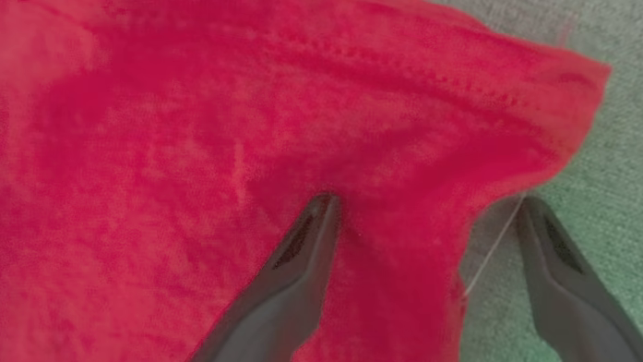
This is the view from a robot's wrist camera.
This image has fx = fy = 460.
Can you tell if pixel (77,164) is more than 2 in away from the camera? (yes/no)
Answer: Yes.
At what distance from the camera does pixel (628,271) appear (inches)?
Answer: 4.0 in.
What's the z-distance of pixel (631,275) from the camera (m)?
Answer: 0.101 m.
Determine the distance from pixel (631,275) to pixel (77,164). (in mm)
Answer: 136 mm.
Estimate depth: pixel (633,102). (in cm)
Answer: 9.9 cm.
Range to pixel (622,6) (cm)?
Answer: 9.7 cm.
